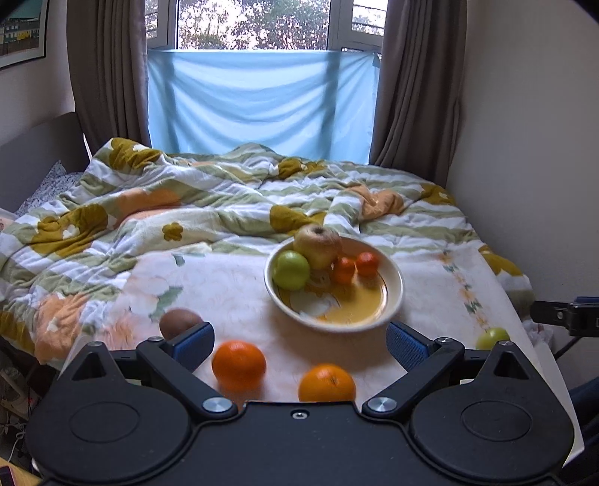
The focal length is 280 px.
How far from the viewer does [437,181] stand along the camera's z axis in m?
1.366

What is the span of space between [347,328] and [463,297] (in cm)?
23.7

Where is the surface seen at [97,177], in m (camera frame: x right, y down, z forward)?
(-0.812, -0.339, 0.866)

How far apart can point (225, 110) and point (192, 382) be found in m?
1.599

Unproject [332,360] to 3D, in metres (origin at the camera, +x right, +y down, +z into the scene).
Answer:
(0.038, 0.117, 0.316)

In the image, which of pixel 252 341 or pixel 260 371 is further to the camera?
pixel 252 341

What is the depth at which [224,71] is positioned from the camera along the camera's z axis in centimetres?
121.0

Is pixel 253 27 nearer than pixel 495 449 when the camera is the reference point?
No

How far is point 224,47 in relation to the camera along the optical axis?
1129 millimetres

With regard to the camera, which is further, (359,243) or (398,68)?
(398,68)

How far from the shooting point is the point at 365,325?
316 mm

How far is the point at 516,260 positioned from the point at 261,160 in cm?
114.2

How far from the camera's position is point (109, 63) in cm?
89.3

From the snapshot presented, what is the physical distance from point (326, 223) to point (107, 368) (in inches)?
29.19

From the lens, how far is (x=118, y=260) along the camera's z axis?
680mm

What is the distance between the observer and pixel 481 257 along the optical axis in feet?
1.551

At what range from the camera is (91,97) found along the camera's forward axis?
100.1 centimetres

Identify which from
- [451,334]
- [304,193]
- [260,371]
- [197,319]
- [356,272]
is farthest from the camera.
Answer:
[304,193]

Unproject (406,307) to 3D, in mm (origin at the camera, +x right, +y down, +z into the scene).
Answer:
(156, 67, 387)

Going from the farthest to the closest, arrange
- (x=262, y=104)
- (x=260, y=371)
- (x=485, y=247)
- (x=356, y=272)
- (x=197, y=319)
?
(x=262, y=104) > (x=485, y=247) > (x=356, y=272) > (x=197, y=319) > (x=260, y=371)

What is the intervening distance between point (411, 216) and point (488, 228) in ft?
1.354

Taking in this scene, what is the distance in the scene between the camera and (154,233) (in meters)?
0.735

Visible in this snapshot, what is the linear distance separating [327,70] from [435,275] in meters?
1.306
